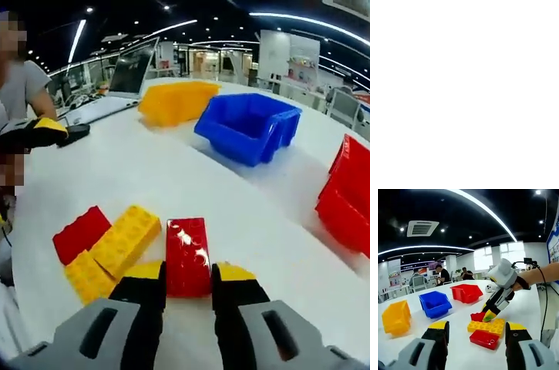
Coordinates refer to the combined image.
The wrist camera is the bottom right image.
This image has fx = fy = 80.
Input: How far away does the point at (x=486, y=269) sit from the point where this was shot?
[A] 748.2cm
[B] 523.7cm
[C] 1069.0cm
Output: B
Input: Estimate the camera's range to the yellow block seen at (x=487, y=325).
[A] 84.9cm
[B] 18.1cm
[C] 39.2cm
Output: B
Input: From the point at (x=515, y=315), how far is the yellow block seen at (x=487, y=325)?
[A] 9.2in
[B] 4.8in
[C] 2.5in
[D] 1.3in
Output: B
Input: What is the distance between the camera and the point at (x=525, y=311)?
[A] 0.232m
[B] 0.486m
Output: A
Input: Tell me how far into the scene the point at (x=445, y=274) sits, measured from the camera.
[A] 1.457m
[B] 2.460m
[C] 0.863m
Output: B
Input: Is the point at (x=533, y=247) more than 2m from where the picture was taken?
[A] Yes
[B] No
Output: A
